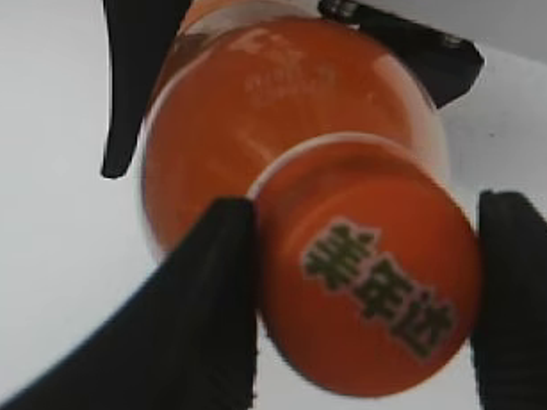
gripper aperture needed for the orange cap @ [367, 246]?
28 mm.
